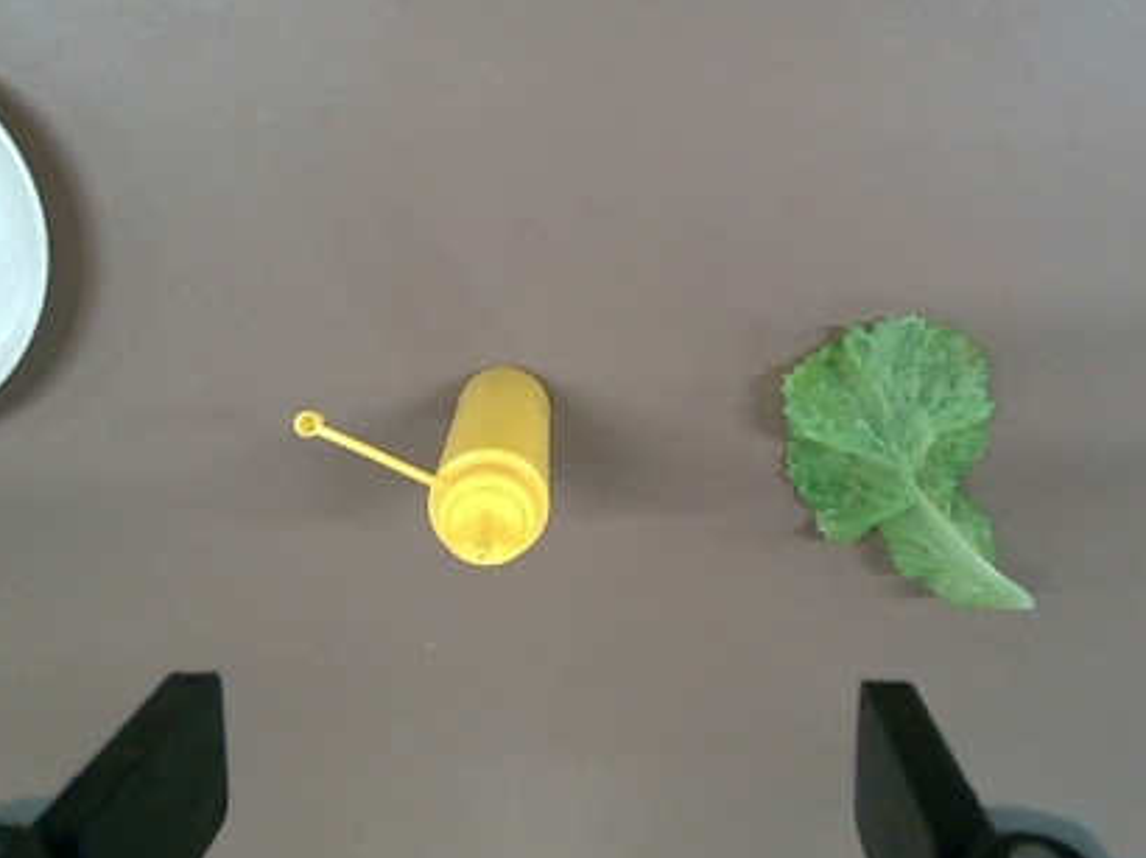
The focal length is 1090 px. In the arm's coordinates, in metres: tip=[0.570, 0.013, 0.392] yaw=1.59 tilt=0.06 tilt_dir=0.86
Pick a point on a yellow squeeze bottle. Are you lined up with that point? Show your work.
Yellow squeeze bottle: at (493, 482)
Where the gripper would land: (556, 308)
Error right in the image: about -0.025 m
Error up in the image: about -0.044 m
Image right, in the arm's axes = (cos(yaw), sin(yaw)) = (cos(1.59), sin(1.59)) = (-0.019, 1.000)
Image up, in the arm's axes = (-sin(yaw), cos(yaw)) = (-1.000, -0.019)
Move = error right * image right + error up * image up = -0.025 * (-0.019, 1.000) + (-0.044) * (-1.000, -0.019) = (0.044, -0.024) m
Goal = tip + move = (0.570, 0.013) + (0.044, -0.024) = (0.614, -0.011) m
Length of the move = sqrt(0.044^2 + (-0.024)^2) = 0.050 m
Lined up (within 0.02 m)? 0.050 >= 0.02, so no
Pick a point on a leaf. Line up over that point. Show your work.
Leaf: at (890, 406)
Where the gripper would land: (556, 308)
Error right in the image: about 0.168 m
Error up in the image: about -0.051 m
Image right, in the arm's axes = (cos(yaw), sin(yaw)) = (cos(1.59), sin(1.59)) = (-0.019, 1.000)
Image up, in the arm's axes = (-sin(yaw), cos(yaw)) = (-1.000, -0.019)
Move = error right * image right + error up * image up = 0.168 * (-0.019, 1.000) + (-0.051) * (-1.000, -0.019) = (0.048, 0.169) m
Goal = tip + move = (0.570, 0.013) + (0.048, 0.169) = (0.618, 0.182) m
Length of the move = sqrt(0.048^2 + 0.169^2) = 0.176 m
Lined up before the move (within 0.02 m)? 0.176 >= 0.02, so no
